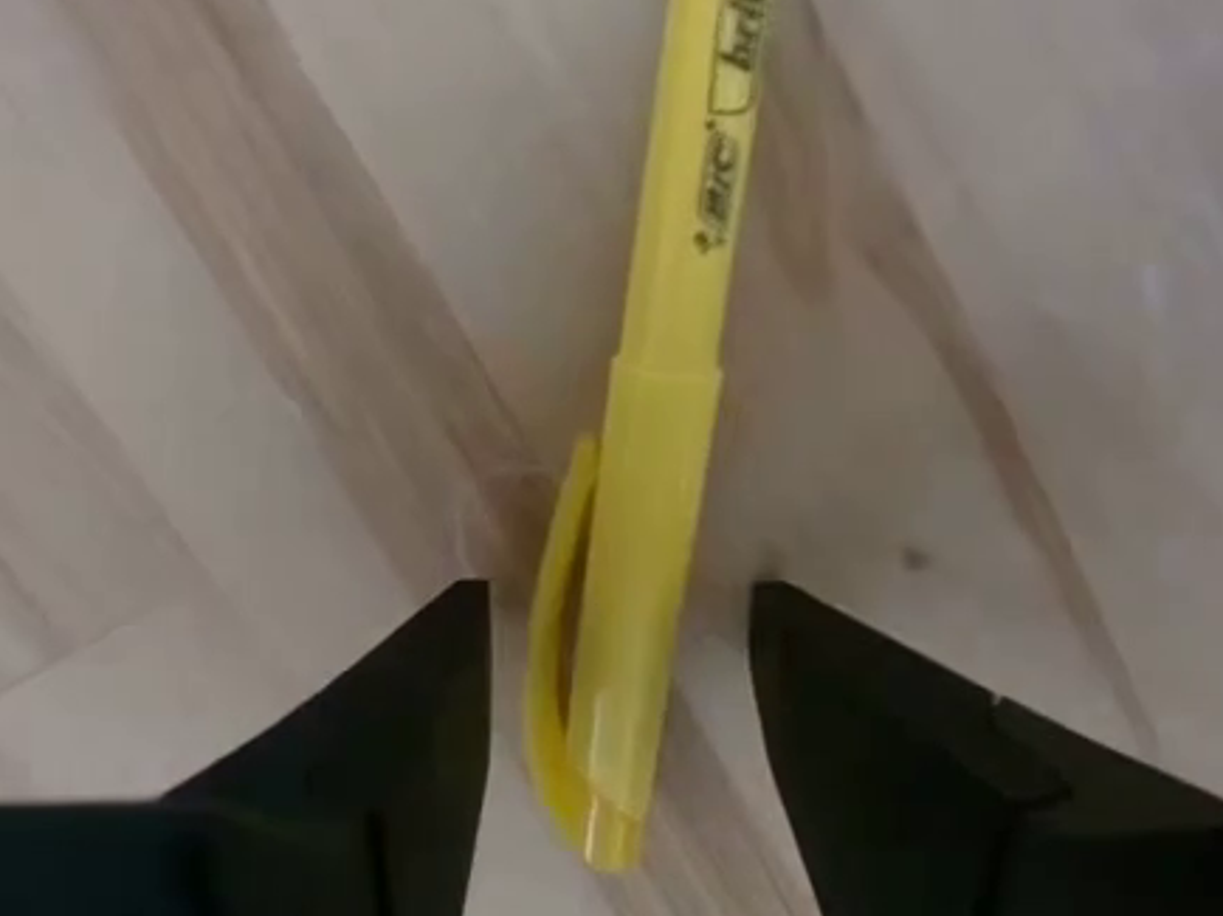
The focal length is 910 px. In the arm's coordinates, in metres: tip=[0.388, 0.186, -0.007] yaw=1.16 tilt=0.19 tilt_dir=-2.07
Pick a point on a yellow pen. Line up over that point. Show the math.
Yellow pen: pixel (629, 497)
Where the gripper would land: (618, 616)
Offset right in the picture ≈ 0.001 m
Offset up in the picture ≈ 0.019 m
Picture right, in the arm's axes = (cos(yaw), sin(yaw)) = (cos(1.16), sin(1.16)) = (0.399, 0.917)
Picture up, in the arm's axes = (-sin(yaw), cos(yaw)) = (-0.917, 0.399)
Move = offset right × picture right + offset up × picture up = 0.001 × (0.399, 0.917) + 0.019 × (-0.917, 0.399) = (-0.017, 0.008) m
New position = tip + move = (0.388, 0.186) + (-0.017, 0.008) = (0.371, 0.194) m
Distance to move = √((-0.017)² + 0.008²) = 0.019 m
Lined up before the move (within 0.02 m)? 0.019 < 0.02, so yes
